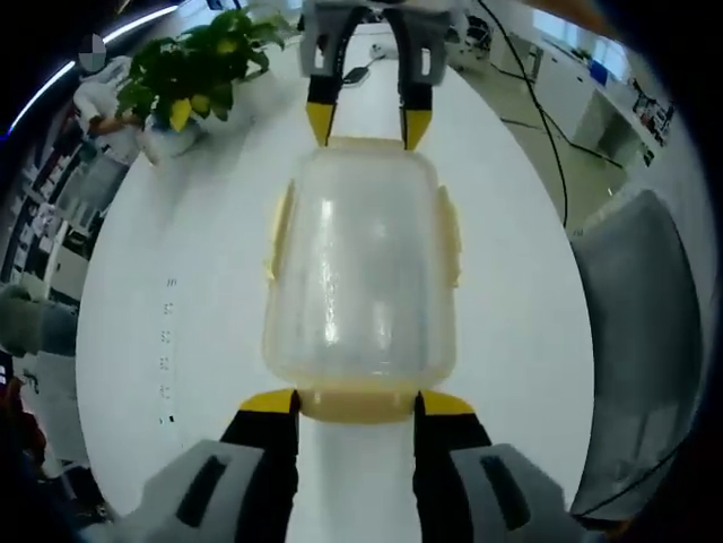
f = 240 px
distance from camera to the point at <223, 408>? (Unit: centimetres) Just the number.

22.4

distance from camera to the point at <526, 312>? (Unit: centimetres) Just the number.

21.7

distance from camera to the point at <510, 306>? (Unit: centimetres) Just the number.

22.3

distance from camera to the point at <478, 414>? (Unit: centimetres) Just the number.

19.2

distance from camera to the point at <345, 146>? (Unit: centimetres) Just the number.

16.9

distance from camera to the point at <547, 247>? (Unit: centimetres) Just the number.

23.8

